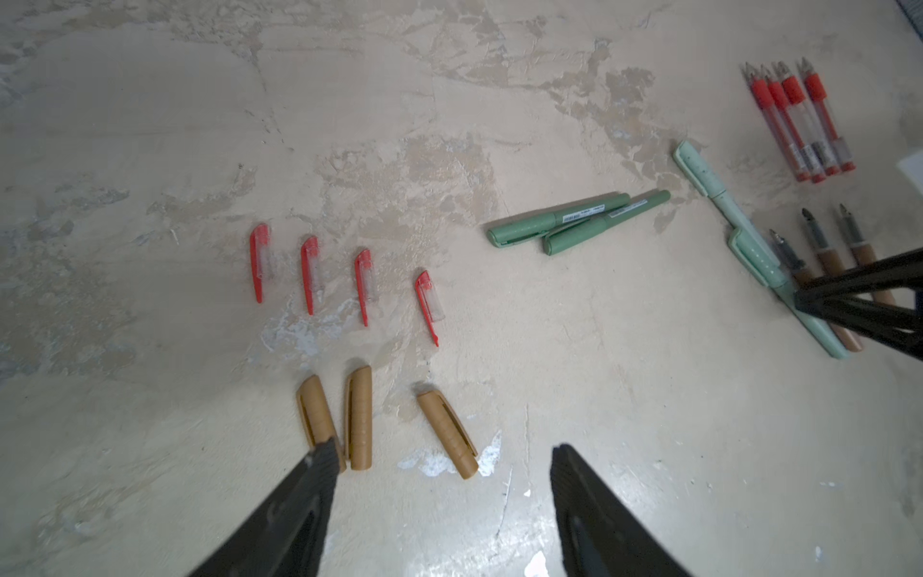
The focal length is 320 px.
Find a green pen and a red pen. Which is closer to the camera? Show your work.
Green pen: at (530, 227), depth ≈ 25.8 cm
Red pen: at (757, 85), depth ≈ 35.6 cm
Comparison: 25.8 < 35.6
Answer: green pen
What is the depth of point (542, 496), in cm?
22.2
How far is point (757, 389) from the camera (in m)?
0.27
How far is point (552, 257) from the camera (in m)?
0.27
